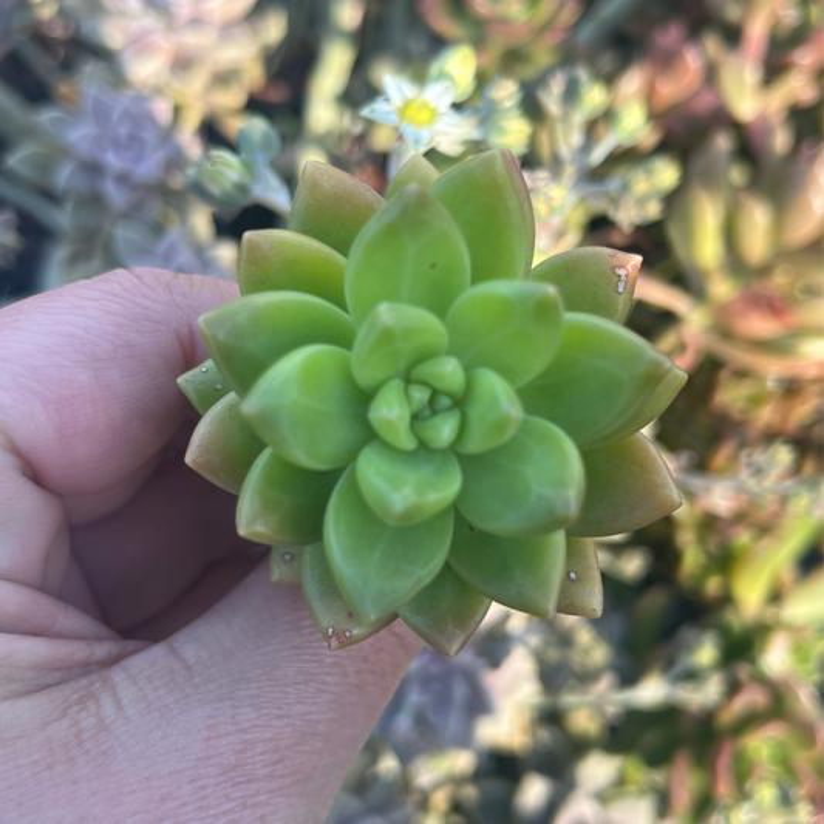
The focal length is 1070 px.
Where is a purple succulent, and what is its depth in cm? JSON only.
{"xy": [119, 150], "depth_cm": 22.1}
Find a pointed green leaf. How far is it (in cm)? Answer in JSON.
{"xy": [602, 382], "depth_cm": 10.8}
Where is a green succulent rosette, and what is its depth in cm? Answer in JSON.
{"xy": [430, 402], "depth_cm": 11.2}
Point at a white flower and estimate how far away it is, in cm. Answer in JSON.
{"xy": [422, 115], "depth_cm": 15.8}
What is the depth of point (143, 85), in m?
0.226
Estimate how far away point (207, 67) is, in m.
0.224
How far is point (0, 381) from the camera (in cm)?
13.8
